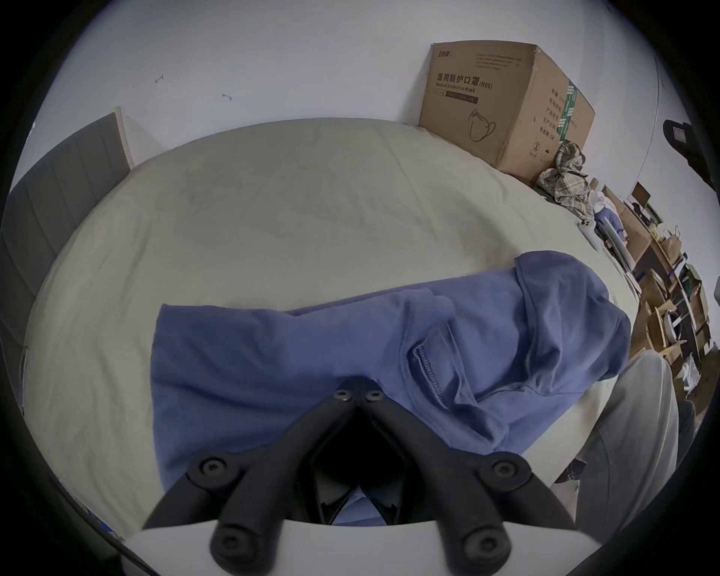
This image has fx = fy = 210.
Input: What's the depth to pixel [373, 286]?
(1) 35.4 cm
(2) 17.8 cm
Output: 2
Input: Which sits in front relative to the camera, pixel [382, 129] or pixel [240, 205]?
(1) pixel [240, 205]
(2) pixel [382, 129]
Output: 1
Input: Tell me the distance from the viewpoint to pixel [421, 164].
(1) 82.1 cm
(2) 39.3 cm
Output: 2
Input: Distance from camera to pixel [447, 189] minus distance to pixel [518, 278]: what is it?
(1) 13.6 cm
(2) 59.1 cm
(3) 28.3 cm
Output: 1
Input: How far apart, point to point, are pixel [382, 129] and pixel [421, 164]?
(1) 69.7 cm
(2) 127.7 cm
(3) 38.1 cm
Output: 3
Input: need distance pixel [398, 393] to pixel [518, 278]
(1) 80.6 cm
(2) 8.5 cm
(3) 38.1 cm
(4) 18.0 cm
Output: 4
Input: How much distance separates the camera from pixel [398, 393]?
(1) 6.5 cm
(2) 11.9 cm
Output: 2
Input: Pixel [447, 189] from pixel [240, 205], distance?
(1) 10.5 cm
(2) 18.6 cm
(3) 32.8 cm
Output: 3
